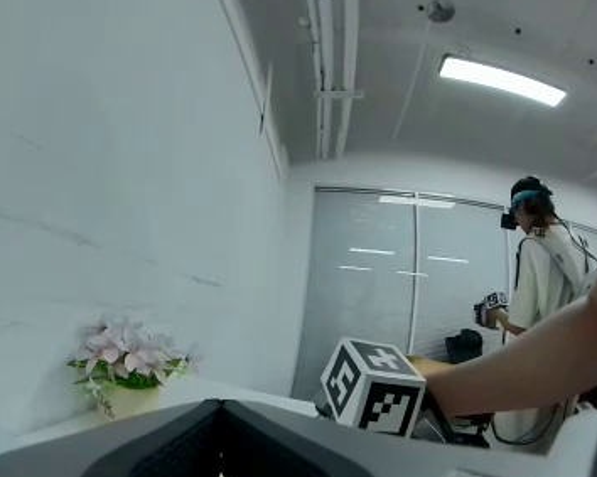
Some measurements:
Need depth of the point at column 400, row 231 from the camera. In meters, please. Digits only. 2.70
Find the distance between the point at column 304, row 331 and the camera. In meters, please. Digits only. 2.41
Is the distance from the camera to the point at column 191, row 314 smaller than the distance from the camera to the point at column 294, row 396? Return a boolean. True
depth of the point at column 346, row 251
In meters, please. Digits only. 2.64
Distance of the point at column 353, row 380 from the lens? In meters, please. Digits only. 0.21
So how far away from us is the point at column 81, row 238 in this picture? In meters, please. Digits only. 0.31
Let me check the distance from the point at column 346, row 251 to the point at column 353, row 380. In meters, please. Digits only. 2.47
